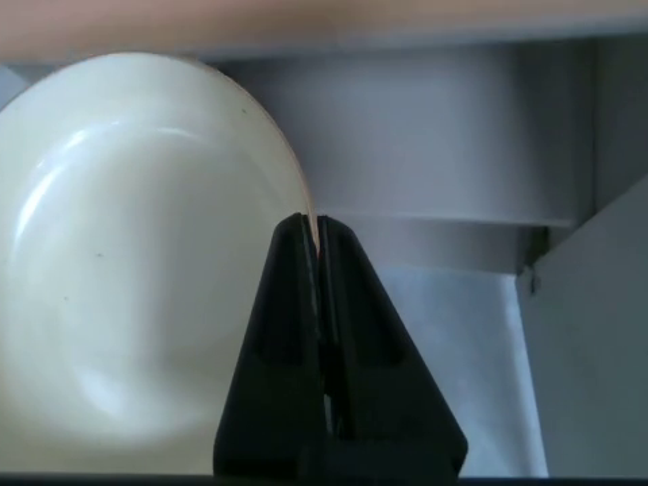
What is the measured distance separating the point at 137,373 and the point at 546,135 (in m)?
0.465

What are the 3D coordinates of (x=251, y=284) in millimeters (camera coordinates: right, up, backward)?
(-26, -15, -159)

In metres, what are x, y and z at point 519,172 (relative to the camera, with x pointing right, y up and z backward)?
(0.199, 0.073, -0.477)

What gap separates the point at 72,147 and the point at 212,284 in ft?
0.256

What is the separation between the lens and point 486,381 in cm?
80.5

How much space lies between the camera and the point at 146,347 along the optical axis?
0.530 feet

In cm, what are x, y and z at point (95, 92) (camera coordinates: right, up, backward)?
(-8.5, 5.6, -15.6)

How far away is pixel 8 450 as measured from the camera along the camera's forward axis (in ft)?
0.455

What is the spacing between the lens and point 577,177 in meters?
0.436

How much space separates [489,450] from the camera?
78.3 cm

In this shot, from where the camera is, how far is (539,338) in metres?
0.561

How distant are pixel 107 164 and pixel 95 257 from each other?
3.7 centimetres

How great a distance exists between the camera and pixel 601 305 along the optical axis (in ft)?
1.220

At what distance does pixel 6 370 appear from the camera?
0.152 metres

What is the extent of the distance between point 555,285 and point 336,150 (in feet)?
0.902

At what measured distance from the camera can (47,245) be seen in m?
0.166

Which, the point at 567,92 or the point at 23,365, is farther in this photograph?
the point at 567,92

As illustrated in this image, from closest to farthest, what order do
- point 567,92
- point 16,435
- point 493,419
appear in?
point 16,435
point 567,92
point 493,419

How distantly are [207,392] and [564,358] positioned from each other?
439mm

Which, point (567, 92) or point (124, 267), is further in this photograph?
point (567, 92)

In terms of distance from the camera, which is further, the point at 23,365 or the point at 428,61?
the point at 428,61

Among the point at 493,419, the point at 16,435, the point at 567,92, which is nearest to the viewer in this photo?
the point at 16,435

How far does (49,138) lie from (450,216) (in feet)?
1.305
